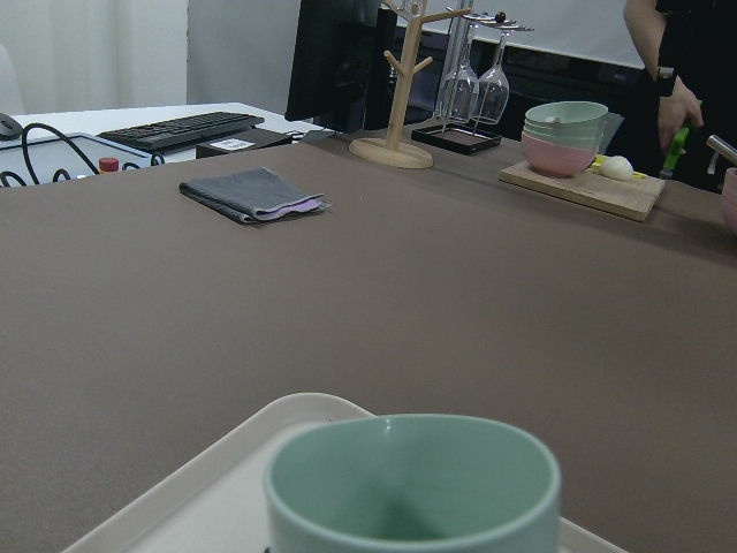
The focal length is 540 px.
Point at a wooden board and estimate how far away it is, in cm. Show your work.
Position in the image: (630, 198)
Opposite edges: (509, 182), (655, 200)
Size in the image = √((655 - 509)² + (200 - 182)²) = 147 px
Real size ≈ 24.2 cm
Distance from the camera = focal length · real size / size in the image = 540 · 24.2 / 147 = 88.9 cm
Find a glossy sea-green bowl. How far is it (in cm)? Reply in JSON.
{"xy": [395, 483], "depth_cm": 16.4}
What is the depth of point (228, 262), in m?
0.47
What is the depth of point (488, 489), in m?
0.16
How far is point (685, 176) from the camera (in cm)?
115.5
